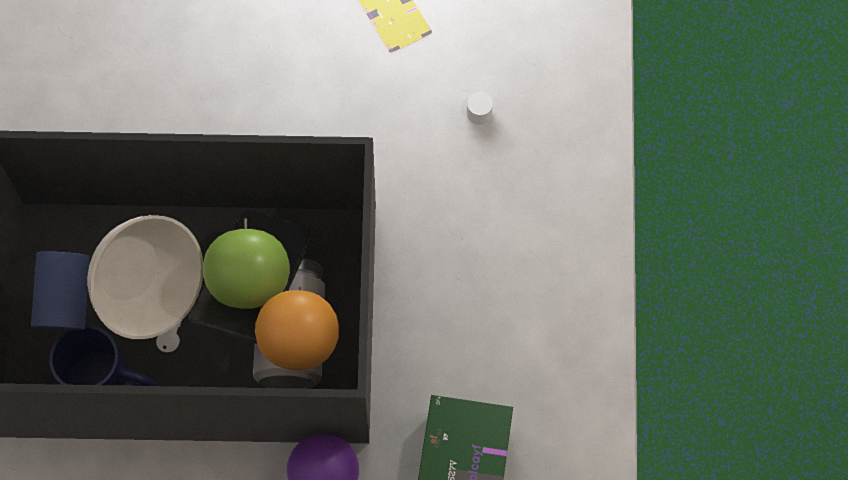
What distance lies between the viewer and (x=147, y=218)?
1.52 metres

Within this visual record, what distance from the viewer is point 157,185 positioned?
168.2cm

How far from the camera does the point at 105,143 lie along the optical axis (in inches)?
62.47

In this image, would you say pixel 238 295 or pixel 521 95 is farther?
pixel 521 95

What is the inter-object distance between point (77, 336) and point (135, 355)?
7.9cm

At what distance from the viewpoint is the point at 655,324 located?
2593 millimetres

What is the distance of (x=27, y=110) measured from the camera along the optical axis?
1.78 m

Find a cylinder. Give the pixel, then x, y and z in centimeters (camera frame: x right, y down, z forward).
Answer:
(60,290), at (-34.4, 4.8, 155.2)

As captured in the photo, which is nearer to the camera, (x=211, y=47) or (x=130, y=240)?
(x=130, y=240)

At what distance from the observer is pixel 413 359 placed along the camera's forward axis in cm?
167.9

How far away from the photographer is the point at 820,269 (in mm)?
2630

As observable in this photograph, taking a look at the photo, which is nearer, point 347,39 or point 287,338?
point 287,338

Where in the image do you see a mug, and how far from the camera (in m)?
(92,360), 1.668 m

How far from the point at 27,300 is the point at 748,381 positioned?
4.173ft

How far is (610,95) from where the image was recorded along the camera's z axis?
5.874 feet

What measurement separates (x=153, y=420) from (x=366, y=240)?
0.887ft

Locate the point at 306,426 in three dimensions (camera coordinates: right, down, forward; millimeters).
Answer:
(-114, 181, 1587)

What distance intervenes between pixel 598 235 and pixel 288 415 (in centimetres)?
39.9

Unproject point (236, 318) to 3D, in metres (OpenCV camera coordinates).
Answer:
(-0.180, 0.075, 1.570)
